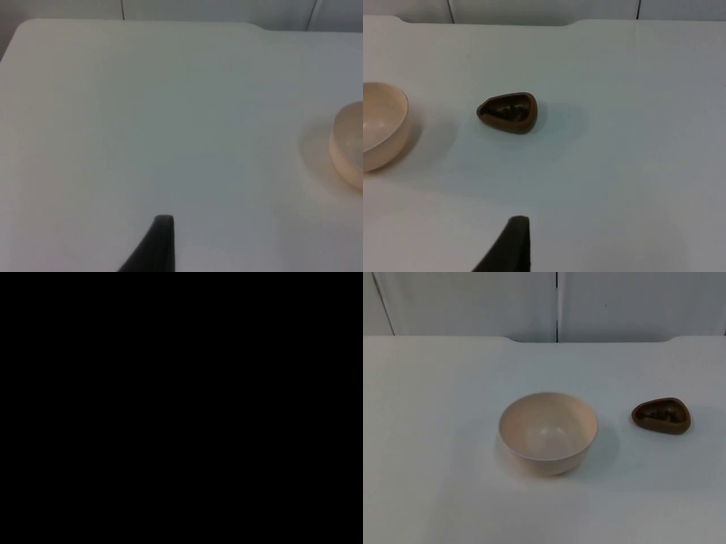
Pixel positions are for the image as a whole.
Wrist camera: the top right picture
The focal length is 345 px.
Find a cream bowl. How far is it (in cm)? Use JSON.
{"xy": [381, 128], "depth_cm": 54.0}
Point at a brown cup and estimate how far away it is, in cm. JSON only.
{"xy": [507, 112], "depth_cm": 54.9}
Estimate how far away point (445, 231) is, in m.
0.43
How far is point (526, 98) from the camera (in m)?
0.55
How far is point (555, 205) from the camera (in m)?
0.45
